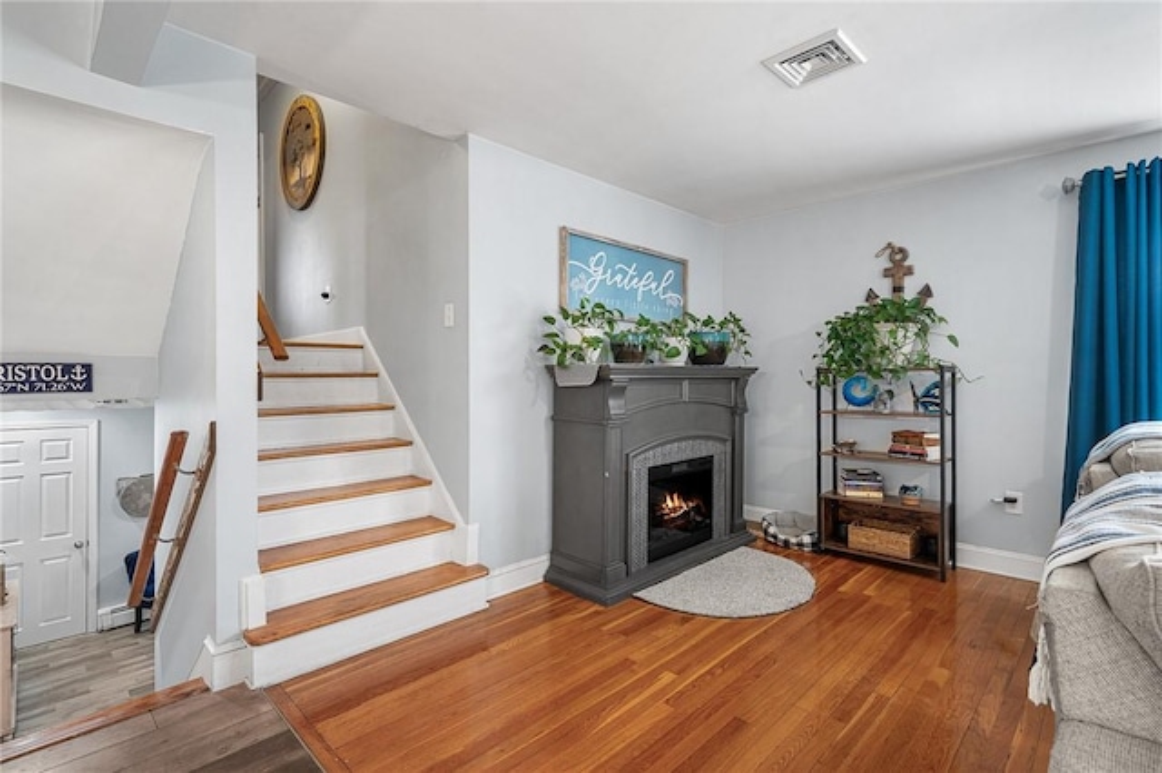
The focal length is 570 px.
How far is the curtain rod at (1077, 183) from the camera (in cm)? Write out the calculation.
Edges: (1060, 189), (1125, 170)
True span ≈ 36.0 cm
Span in pixels = √((1125 - 1060)² + (189 - 170)²) = 68 px
Depth = focal length × true span / span in pixels = 570 × 36.0 / 68 = 301.8 cm
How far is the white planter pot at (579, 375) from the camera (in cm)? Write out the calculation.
Edges: (552, 374), (599, 372)
True span ≈ 25.0 cm
Span in pixels = √((599 - 552)² + (374 - 372)²) = 47 px
Depth = focal length × true span / span in pixels = 570 × 25.0 / 47 = 303.2 cm
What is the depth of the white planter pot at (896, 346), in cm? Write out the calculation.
Edges: (895, 323), (895, 364)
True span ≈ 24.5 cm
Span in pixels = 364 - 323 = 41 px
Depth = focal length × true span / span in pixels = 570 × 24.5 / 41 = 340.6 cm
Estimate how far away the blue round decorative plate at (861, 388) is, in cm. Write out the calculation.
Edges: (841, 390), (877, 390)
True span ≈ 23.1 cm
Span in pixels = 877 - 841 = 36 px
Depth = focal length × true span / span in pixels = 570 × 23.1 / 36 = 365.8 cm
